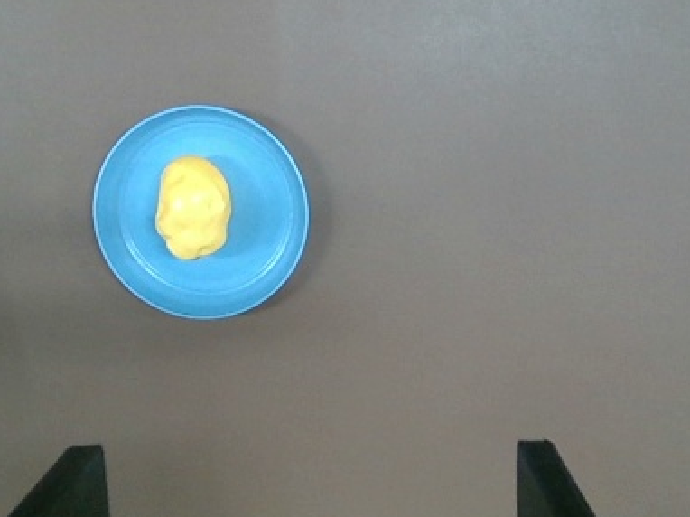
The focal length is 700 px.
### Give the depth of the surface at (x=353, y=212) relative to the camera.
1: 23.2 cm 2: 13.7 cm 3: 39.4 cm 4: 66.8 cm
4

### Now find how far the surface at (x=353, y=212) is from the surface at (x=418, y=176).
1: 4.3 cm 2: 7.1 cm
2

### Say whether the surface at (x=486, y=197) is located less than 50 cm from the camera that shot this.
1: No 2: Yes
1

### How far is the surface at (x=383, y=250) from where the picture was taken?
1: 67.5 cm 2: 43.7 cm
1

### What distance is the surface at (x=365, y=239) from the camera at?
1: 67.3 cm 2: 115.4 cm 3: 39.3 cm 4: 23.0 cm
1

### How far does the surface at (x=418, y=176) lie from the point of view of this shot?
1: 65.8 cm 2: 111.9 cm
1

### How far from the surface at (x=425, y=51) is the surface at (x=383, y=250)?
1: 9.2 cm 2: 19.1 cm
2

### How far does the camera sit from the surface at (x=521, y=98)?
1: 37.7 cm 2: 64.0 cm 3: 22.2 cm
2

